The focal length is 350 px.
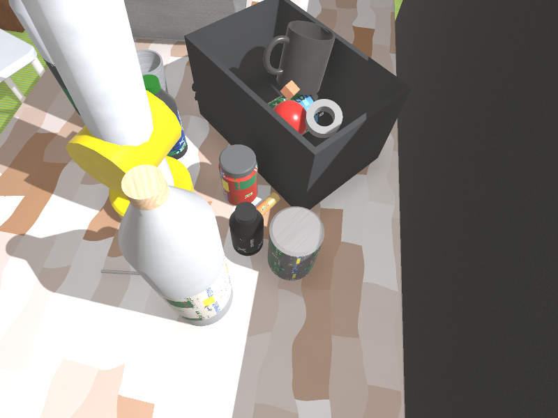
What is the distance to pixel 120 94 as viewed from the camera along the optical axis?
355mm

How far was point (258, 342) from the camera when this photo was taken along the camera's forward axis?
0.494 meters

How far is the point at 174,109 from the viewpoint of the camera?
0.554 meters

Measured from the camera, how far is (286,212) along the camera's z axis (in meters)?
0.472

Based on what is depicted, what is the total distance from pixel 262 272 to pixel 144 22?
22.31 inches

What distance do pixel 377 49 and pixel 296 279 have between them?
1.976 ft

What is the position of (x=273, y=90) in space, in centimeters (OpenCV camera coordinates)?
(-1.3, -25.1, 73.4)

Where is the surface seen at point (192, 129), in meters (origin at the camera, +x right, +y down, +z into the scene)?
(-0.168, -0.154, 0.675)

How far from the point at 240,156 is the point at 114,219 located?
0.787 ft

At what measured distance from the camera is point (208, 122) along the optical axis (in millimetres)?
686

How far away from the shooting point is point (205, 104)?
0.644m

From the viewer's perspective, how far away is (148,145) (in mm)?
445

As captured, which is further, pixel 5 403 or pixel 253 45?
pixel 253 45

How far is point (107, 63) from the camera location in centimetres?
31.9

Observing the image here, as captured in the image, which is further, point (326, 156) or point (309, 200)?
point (309, 200)

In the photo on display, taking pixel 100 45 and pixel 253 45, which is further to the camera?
pixel 253 45

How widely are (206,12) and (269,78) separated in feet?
0.573
